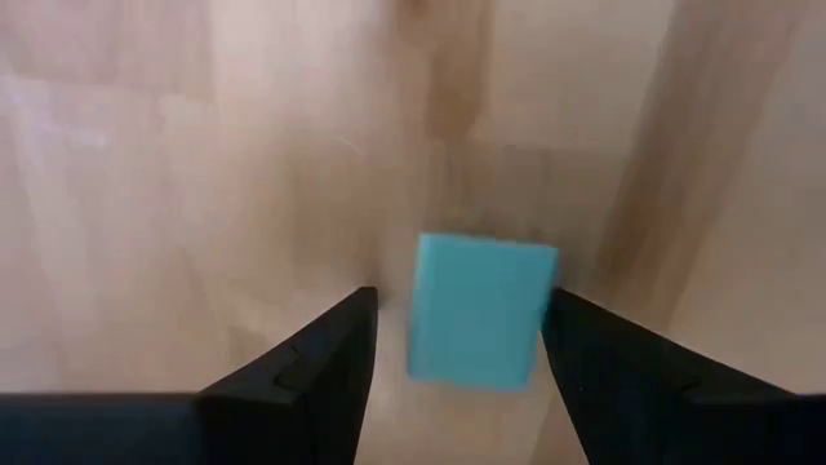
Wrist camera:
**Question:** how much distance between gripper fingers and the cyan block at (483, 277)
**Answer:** 0.018 meters

